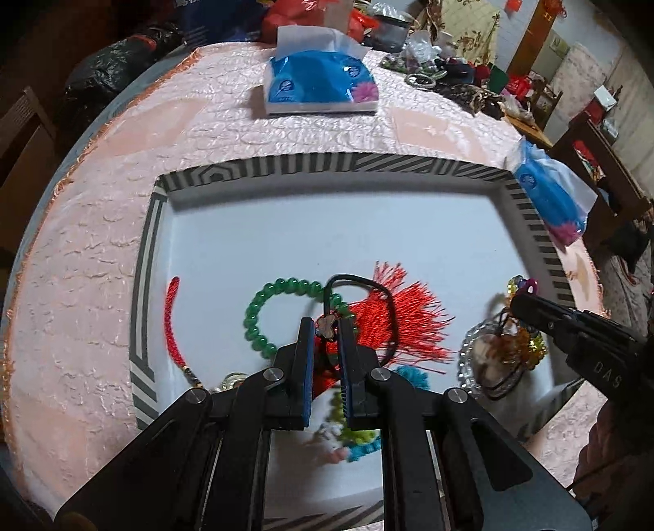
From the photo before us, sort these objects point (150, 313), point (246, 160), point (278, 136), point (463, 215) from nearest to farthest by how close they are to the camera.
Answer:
point (150, 313) → point (246, 160) → point (463, 215) → point (278, 136)

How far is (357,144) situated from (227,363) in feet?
0.733

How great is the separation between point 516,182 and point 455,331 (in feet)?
0.578

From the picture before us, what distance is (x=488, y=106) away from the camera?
1.119ft

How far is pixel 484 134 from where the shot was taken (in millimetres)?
301

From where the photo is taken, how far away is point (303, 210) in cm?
18.3

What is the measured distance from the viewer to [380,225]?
185 millimetres

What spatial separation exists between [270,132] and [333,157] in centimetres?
10.3

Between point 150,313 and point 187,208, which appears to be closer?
point 150,313

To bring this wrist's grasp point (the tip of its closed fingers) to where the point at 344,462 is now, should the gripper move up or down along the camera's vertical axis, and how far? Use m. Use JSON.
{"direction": "down", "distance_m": 0.079}

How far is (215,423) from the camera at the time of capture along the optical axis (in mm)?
64

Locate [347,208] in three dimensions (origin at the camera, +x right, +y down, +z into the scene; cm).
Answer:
(1.9, -4.6, 18.8)

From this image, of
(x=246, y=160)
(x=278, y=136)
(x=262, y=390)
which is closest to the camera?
(x=262, y=390)

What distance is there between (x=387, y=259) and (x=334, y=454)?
0.131 meters

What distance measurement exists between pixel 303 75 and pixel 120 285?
0.269 m

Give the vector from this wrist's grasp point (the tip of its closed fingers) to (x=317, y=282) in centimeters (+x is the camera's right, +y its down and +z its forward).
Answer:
(-0.4, -2.6, 2.7)

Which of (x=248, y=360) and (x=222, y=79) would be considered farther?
(x=222, y=79)

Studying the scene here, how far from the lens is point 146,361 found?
10.6 cm

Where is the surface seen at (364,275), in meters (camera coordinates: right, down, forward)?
(0.028, 0.005, 0.166)

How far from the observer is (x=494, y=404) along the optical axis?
13.4cm

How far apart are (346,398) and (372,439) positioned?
0.072 metres

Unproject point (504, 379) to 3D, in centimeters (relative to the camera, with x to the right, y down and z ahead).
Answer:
(13.6, 8.3, 13.9)

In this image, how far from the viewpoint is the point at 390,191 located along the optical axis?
0.201 m

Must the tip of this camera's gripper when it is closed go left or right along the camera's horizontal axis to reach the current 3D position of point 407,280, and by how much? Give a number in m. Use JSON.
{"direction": "right", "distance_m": 0.059}

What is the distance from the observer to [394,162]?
0.591 ft

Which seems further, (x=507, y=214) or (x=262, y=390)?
(x=507, y=214)

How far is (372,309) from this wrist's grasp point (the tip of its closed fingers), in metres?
0.040
